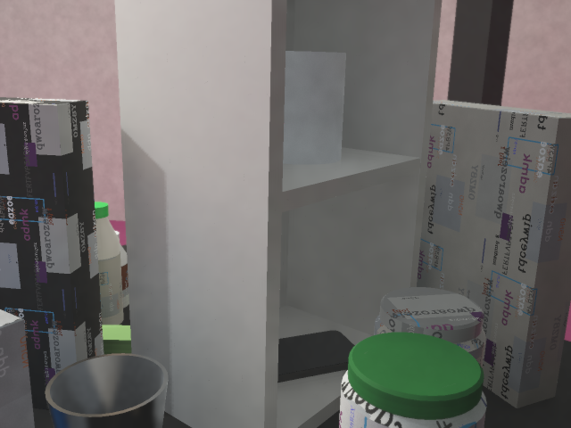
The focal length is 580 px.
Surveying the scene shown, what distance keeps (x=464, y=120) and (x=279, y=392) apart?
32.6cm

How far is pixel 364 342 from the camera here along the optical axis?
36.9 centimetres

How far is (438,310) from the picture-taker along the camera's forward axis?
1.479 feet

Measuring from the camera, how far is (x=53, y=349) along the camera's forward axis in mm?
519

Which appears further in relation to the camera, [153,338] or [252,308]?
[153,338]

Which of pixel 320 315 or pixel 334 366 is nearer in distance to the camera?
pixel 334 366

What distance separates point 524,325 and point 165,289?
33.1 cm

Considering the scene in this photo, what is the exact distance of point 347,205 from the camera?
2.148ft

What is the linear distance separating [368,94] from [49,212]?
1.105 ft

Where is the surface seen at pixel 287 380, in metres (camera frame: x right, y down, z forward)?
(0.002, 0.163, 0.565)

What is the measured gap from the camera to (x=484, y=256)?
0.58 metres

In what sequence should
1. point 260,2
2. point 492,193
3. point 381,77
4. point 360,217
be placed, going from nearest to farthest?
1. point 260,2
2. point 492,193
3. point 381,77
4. point 360,217

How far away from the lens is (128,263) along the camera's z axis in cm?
53.2

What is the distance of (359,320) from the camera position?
674 millimetres

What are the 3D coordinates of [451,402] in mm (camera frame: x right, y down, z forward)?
(90, 102, 313)

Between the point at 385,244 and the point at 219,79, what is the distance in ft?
0.97

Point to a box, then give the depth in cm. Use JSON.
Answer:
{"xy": [503, 234], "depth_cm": 55.2}

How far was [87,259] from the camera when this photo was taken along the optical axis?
1.731ft
